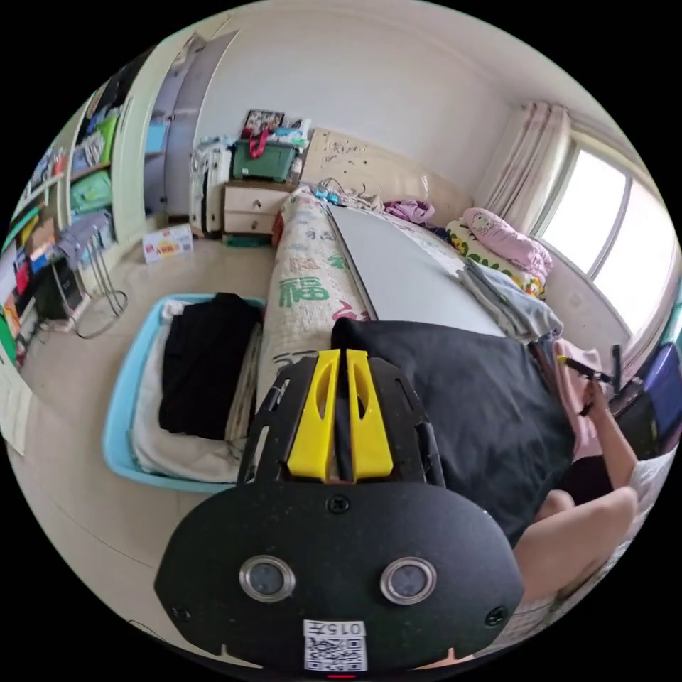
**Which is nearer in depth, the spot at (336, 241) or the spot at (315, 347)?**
the spot at (315, 347)

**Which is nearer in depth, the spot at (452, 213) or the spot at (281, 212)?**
the spot at (281, 212)

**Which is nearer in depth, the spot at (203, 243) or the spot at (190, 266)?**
the spot at (190, 266)

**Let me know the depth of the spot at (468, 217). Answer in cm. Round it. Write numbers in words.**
one hundred forty-two centimetres

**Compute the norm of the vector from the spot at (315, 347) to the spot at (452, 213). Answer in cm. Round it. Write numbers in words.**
two hundred seventy-nine centimetres

